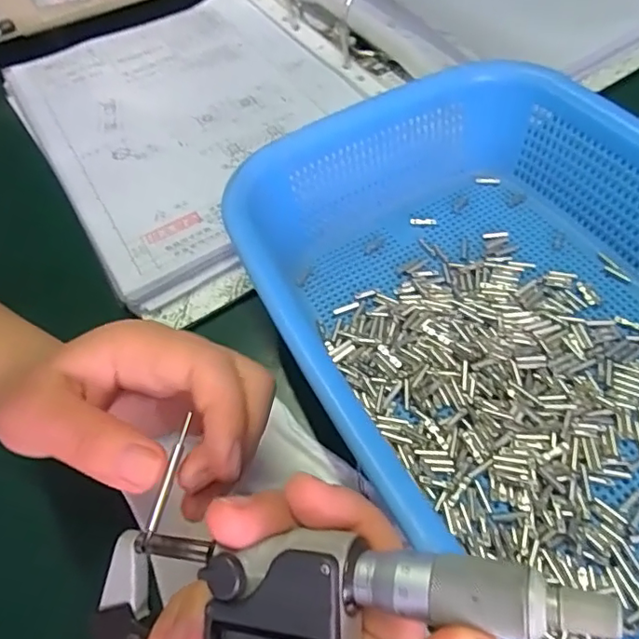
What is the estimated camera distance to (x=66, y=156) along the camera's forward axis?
15.97 inches

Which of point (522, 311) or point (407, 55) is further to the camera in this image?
point (407, 55)

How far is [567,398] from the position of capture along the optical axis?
261 millimetres

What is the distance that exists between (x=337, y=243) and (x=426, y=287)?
0.064 m

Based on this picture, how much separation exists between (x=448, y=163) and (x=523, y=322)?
123 millimetres

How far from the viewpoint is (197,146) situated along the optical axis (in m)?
0.400

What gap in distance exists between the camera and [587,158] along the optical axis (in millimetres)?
298

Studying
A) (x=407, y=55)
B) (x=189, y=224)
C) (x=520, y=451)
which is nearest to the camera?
(x=520, y=451)

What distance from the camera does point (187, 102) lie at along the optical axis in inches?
16.99

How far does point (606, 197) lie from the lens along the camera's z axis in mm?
297

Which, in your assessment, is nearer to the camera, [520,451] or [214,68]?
[520,451]

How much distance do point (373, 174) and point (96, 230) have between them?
0.178m

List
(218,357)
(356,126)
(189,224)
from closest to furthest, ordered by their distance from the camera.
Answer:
(218,357), (356,126), (189,224)

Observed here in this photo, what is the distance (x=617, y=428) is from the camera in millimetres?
250

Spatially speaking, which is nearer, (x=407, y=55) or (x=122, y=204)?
(x=122, y=204)

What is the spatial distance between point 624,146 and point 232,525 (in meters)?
0.262

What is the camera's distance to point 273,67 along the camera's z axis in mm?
445

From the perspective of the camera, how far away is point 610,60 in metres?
0.404

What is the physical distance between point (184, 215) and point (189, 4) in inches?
10.33

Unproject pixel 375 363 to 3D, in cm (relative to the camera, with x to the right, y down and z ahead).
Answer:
(2.9, 2.2, 28.1)

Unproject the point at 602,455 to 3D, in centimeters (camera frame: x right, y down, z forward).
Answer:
(13.0, 6.2, 24.5)

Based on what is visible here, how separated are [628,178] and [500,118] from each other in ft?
0.290

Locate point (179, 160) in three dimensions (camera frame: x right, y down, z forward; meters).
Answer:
(-0.097, -0.112, 0.395)
